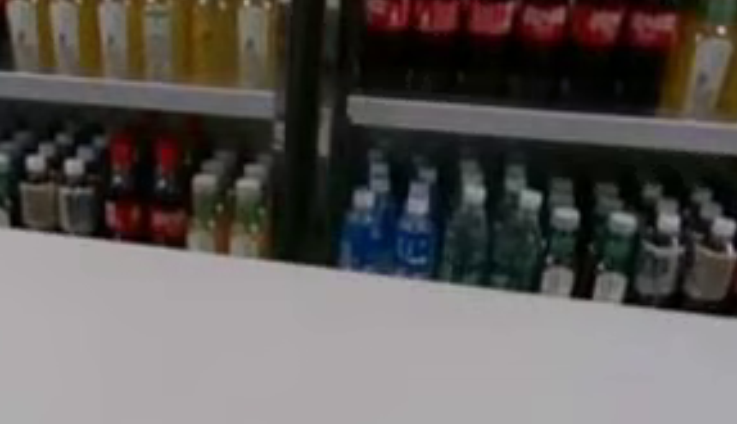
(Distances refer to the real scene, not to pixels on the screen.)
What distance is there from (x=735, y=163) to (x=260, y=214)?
29.81 inches

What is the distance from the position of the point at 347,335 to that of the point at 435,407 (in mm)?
81

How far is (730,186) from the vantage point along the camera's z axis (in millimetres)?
1418

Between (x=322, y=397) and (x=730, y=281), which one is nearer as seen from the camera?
(x=322, y=397)

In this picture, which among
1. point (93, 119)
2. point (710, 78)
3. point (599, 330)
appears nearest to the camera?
point (599, 330)

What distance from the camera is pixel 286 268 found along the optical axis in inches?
22.81

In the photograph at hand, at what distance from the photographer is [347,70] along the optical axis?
1.227 metres

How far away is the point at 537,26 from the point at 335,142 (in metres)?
0.315

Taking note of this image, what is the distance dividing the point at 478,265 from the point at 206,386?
923 millimetres

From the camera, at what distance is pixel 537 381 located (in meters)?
0.478

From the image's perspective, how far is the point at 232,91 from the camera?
1.265m

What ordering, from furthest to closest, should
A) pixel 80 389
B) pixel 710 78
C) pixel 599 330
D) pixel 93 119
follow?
pixel 93 119 > pixel 710 78 > pixel 599 330 > pixel 80 389

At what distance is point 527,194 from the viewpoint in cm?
130.0

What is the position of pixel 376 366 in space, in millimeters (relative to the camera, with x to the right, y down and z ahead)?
(4, 86, 476)

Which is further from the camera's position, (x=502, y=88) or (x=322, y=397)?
(x=502, y=88)

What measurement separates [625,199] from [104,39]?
846mm

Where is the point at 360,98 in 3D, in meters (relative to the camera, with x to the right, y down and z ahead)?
(-0.015, -0.157, 1.234)

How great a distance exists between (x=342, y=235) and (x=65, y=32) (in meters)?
0.524

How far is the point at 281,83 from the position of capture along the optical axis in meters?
1.188

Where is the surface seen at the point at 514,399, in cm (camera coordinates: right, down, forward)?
(7.7, 10.0, 46.0)

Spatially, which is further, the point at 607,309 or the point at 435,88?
the point at 435,88

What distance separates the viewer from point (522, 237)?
51.51 inches

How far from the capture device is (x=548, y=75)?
1264mm
